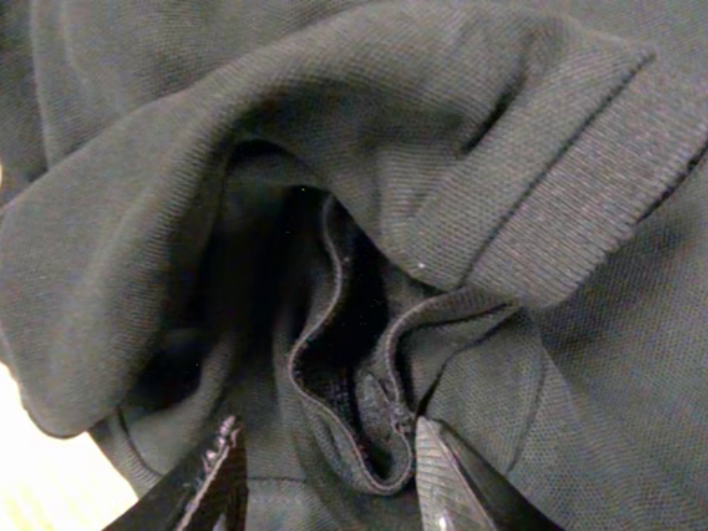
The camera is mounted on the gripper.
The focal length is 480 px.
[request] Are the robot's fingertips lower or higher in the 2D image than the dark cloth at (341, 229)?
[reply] Lower.
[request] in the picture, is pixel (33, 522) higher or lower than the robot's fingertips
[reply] Lower.
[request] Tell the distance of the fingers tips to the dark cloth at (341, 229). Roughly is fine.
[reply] Approximately 2 inches.
